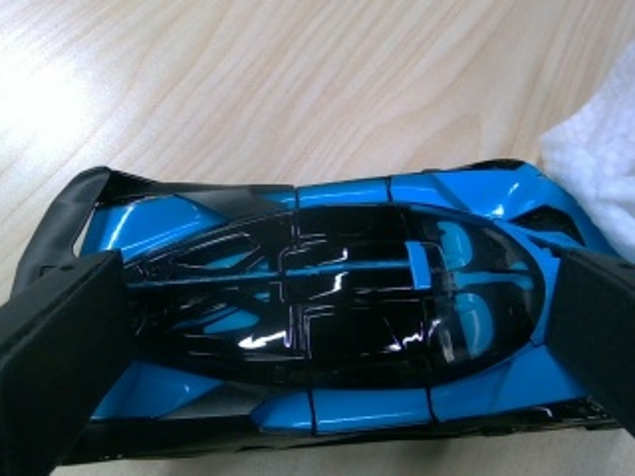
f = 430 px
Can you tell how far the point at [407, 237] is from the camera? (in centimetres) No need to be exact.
9
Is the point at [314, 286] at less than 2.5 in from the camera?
no
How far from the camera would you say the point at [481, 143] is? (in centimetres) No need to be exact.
15
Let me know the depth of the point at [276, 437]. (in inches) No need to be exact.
3
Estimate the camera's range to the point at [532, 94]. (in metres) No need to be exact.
0.17
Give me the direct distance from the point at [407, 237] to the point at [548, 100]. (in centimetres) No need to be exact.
11
